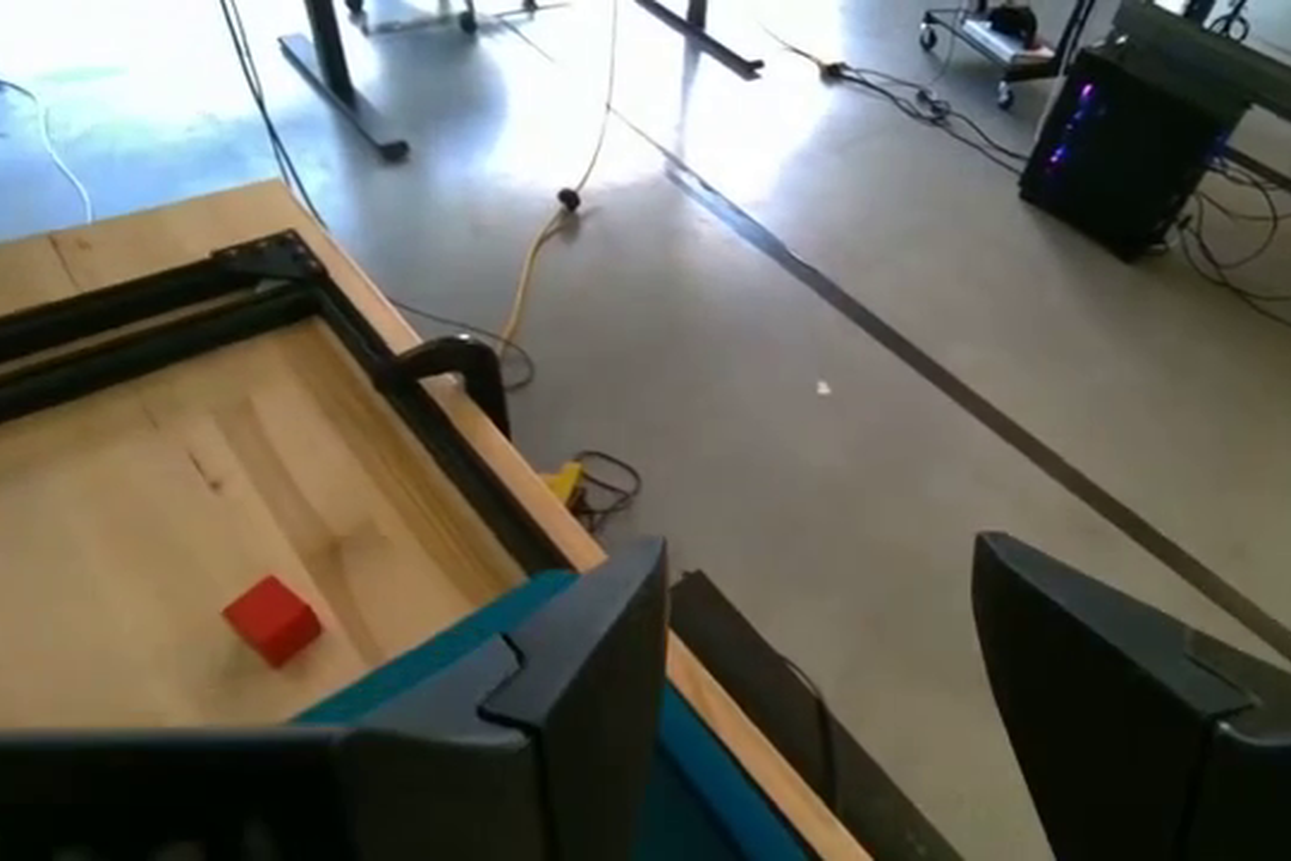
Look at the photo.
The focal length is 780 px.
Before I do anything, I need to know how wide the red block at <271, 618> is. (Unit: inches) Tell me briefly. Edge to edge, the red block at <271, 618> spans 1.5 inches.
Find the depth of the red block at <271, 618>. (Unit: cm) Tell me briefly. In this image, the depth of the red block at <271, 618> is roughly 39.5 centimetres.
